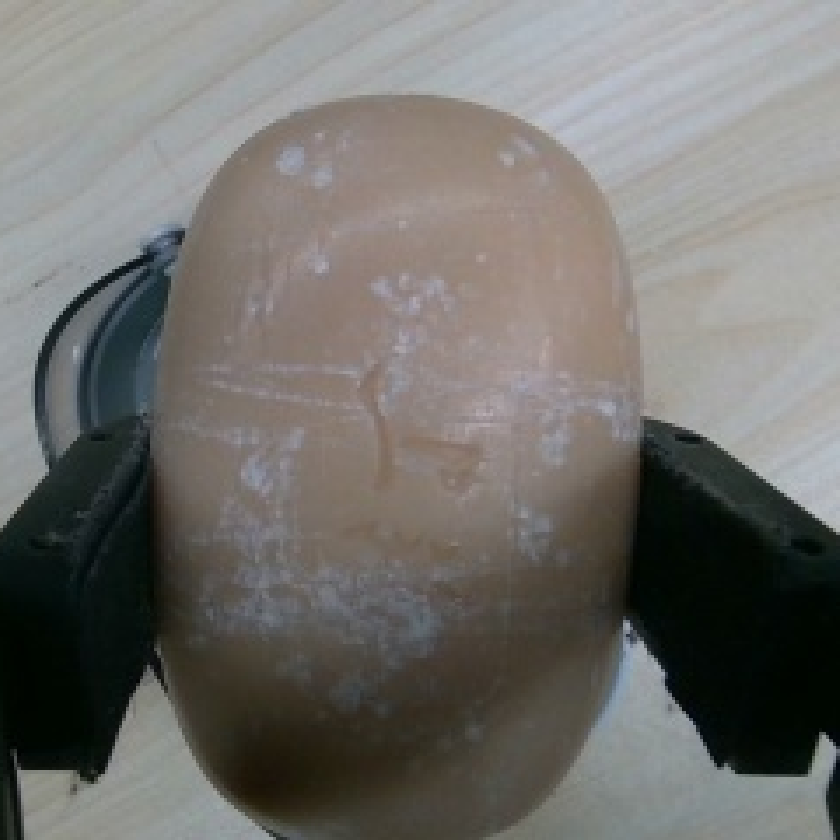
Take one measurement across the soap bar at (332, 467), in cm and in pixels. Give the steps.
Real size: about 5.1 cm
Endpoints: (155, 467), (635, 467)
Apparent size = 635 - 155 = 480 px
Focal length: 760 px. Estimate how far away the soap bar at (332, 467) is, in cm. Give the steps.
Distance from the camera = focal length * real size / apparent size = 760 * 5.1 / 480 = 8.1 cm
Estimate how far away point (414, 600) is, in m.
0.07
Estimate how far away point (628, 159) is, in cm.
19.3
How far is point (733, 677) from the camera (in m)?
0.07
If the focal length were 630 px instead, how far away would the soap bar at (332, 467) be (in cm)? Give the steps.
Distance from the camera = focal length * real size / apparent size = 630 * 5.1 / 480 = 6.7 cm
